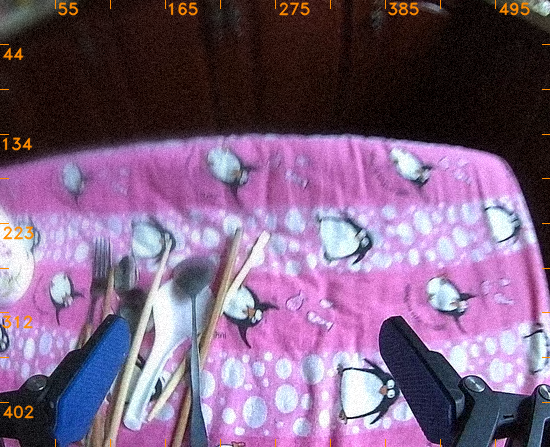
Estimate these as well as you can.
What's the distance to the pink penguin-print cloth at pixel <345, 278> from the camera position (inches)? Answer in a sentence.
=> The pink penguin-print cloth at pixel <345, 278> lies at roughly 10.5 in from the camera.
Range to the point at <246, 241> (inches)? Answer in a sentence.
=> Seen from the camera, the point at <246, 241> lies at a depth of 11.5 in.
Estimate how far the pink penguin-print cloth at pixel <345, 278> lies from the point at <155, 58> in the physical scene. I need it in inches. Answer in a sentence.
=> Going straight from the point at <155, 58> to the pink penguin-print cloth at pixel <345, 278> covers 32.9 in.
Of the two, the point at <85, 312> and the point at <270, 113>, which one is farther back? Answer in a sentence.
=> Of the point at <85, 312> and the point at <270, 113>, the camera is farther from the point at <270, 113>.
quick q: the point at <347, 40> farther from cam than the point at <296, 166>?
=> Yes.
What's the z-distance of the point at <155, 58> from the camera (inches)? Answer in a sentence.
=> The scene depth at the point at <155, 58> is 29.5 in.
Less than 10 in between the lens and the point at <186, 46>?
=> No.
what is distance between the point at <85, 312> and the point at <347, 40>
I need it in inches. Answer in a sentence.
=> The actual distance between the point at <85, 312> and the point at <347, 40> is close to 35.4 in.
